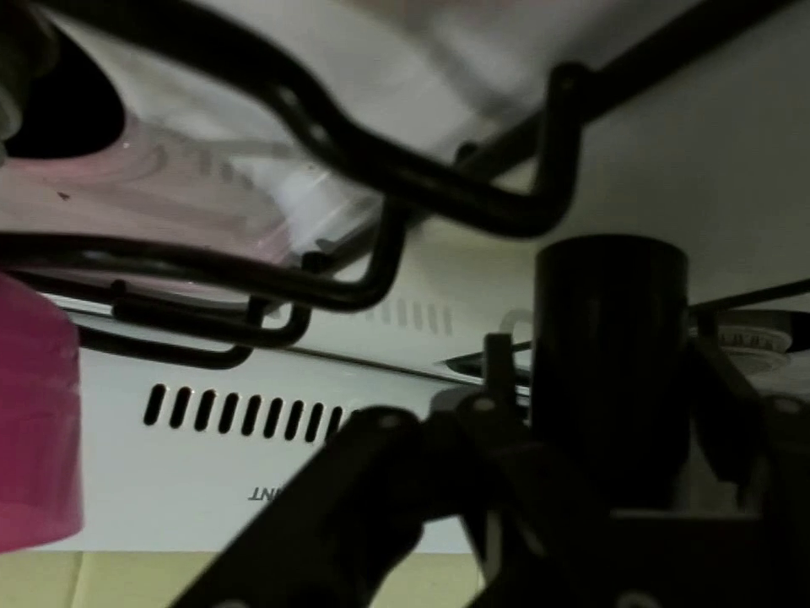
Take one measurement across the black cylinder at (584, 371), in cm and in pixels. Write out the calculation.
Real size ≈ 3.5 cm
Edges: (532, 371), (676, 371)
Size in the image = 676 - 532 = 144 px
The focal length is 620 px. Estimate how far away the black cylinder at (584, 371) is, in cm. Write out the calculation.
Distance from the camera = focal length * real size / size in the image = 620 * 3.5 / 144 = 15.1 cm
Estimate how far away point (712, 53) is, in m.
0.087
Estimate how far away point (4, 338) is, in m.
0.110
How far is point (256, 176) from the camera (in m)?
0.186
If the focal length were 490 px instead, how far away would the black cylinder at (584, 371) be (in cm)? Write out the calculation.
Distance from the camera = focal length * real size / size in the image = 490 * 3.5 / 144 = 11.9 cm
